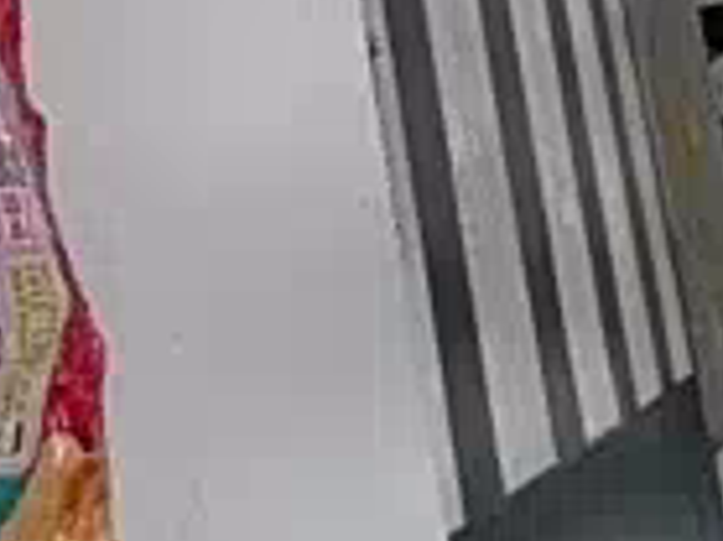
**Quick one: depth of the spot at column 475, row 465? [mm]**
2944 mm.

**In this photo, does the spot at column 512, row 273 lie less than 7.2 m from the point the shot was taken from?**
Yes.

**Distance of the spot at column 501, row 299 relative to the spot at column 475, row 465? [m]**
0.607 m.

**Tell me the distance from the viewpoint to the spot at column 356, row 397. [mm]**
500 mm.

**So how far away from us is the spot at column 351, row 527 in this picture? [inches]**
18.8 in.

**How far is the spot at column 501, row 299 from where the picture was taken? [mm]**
3383 mm.

